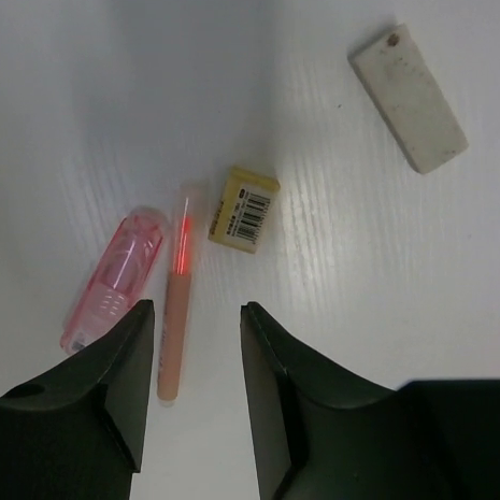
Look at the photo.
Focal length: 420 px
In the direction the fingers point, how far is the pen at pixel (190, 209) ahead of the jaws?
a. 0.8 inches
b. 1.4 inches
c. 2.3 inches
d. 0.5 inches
c

